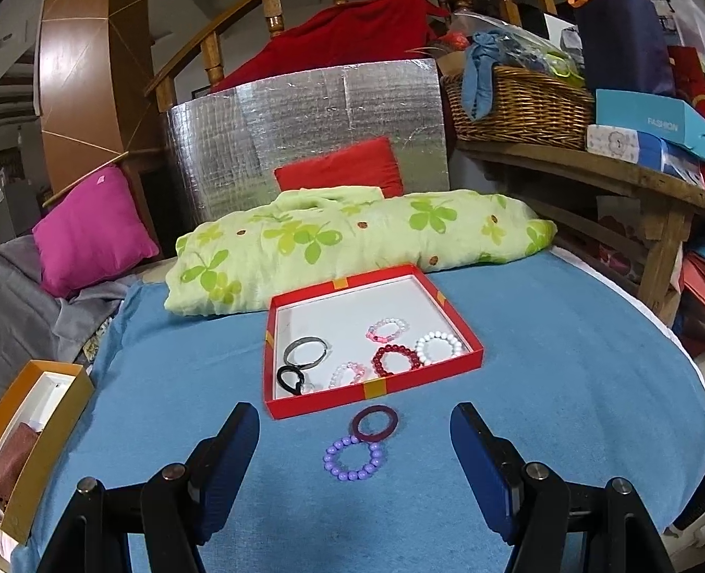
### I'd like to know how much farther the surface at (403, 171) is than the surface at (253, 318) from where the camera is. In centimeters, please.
55.6 centimetres

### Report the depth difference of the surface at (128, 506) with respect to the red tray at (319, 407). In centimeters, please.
-29.3 centimetres

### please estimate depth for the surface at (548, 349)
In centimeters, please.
37.3 centimetres

